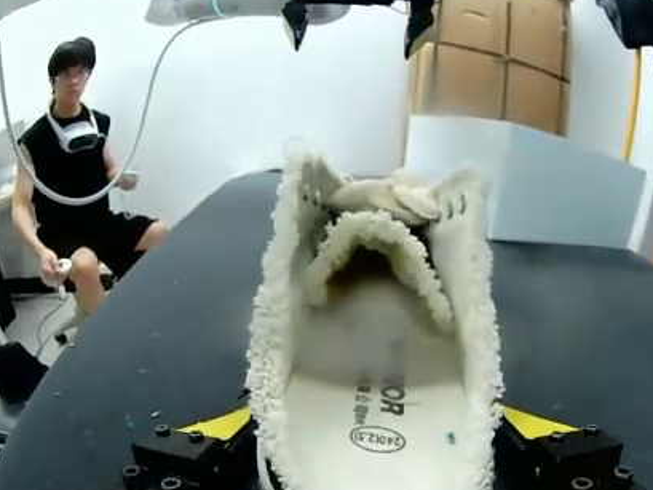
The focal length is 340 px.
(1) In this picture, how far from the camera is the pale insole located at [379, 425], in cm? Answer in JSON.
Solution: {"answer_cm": 9.2}
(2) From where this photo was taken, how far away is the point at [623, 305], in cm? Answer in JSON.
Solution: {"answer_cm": 22.1}
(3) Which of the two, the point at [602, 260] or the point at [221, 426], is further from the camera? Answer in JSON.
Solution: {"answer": "point at [602, 260]"}
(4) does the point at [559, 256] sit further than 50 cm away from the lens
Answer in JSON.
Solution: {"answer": false}
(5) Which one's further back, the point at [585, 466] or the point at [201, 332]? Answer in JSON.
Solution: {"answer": "point at [201, 332]"}
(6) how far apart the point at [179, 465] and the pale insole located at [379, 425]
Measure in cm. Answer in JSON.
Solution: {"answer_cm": 6.1}
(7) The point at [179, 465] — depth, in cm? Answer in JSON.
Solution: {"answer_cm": 6.3}
